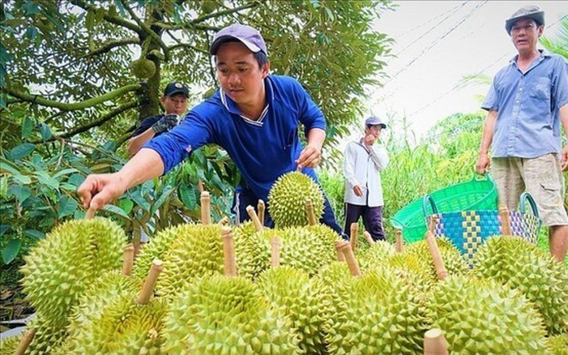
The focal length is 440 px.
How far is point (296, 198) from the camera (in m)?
1.16
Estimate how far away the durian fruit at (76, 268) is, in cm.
76.6
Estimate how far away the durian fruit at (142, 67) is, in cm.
317.6
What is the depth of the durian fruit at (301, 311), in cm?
63.3
